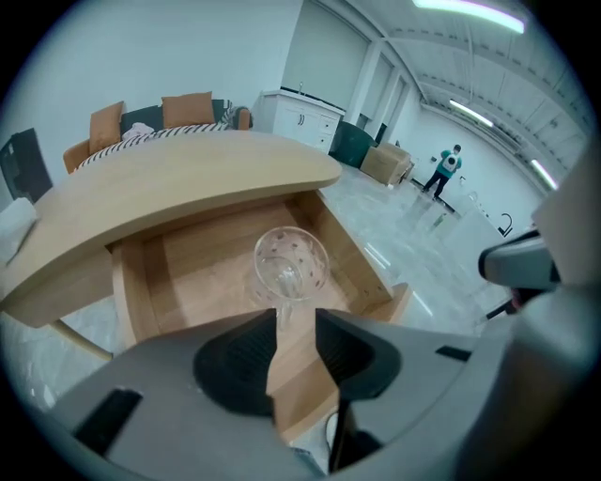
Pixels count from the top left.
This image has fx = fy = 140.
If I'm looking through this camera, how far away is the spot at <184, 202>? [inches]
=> About 4.6 inches
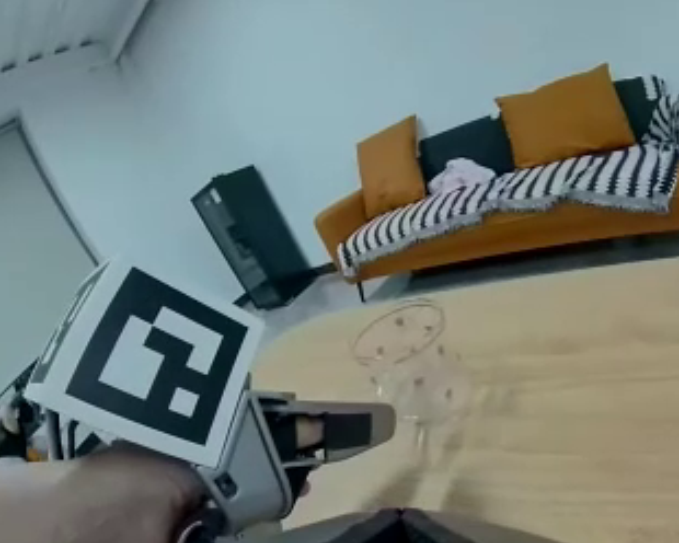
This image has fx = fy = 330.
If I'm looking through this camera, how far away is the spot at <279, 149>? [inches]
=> About 93.1 inches
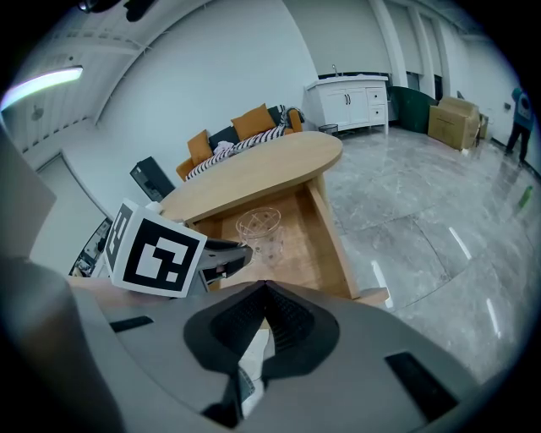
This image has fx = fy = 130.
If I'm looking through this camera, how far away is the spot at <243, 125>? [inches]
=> About 58.3 inches
